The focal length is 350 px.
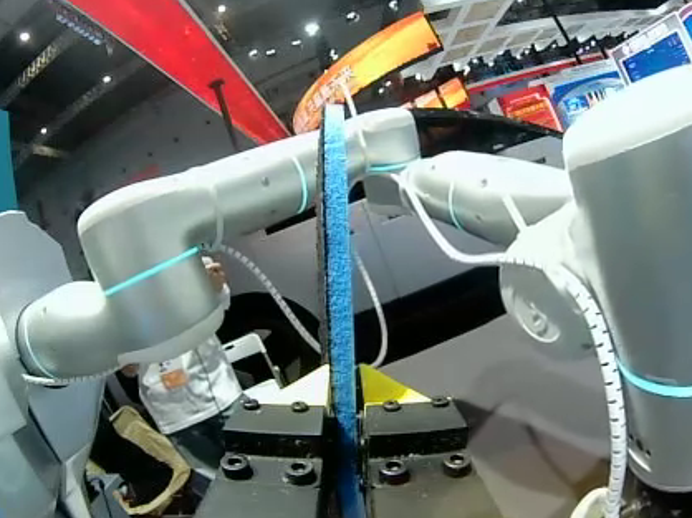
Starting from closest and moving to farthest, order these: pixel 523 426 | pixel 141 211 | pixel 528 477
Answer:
1. pixel 141 211
2. pixel 528 477
3. pixel 523 426

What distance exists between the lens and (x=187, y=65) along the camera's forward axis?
486.4 cm

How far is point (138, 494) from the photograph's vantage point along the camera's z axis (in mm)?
1293

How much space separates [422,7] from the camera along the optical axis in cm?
560.9

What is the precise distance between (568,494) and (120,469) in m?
2.041

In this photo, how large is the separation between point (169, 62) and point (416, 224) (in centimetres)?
492.4

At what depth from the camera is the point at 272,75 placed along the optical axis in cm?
646.6

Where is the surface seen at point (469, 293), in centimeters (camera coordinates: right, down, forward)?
(96.3, 27.7, 262.0)

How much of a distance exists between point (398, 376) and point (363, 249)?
173.8 cm

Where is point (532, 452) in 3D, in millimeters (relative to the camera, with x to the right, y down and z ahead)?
(287, 303, 427)

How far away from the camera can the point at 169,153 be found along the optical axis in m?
5.809

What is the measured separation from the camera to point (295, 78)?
6620 mm

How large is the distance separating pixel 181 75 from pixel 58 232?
4.265m

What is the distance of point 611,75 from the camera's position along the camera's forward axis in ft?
17.669

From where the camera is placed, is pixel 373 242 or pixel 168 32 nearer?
pixel 373 242

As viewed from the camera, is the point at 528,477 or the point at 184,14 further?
the point at 184,14

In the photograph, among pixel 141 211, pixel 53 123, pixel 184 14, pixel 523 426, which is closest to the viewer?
pixel 141 211

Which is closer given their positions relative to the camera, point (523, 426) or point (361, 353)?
point (523, 426)

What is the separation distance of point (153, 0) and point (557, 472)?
19.181ft

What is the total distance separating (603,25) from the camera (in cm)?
530.2

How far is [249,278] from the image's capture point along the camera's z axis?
2.588 m

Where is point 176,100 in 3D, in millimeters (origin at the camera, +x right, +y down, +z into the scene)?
(-3300, -3052, 5734)

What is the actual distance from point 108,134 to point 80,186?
123.3 cm
